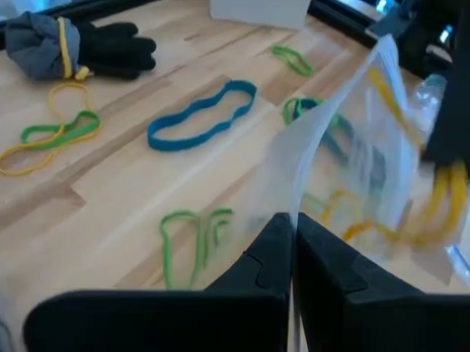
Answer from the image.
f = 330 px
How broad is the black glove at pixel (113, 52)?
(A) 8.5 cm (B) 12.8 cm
A
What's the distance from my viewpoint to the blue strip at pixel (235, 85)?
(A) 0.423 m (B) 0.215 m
A
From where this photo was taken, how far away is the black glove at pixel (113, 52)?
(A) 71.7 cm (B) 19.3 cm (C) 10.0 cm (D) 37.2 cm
D
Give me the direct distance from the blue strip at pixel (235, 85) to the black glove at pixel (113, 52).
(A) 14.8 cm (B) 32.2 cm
A
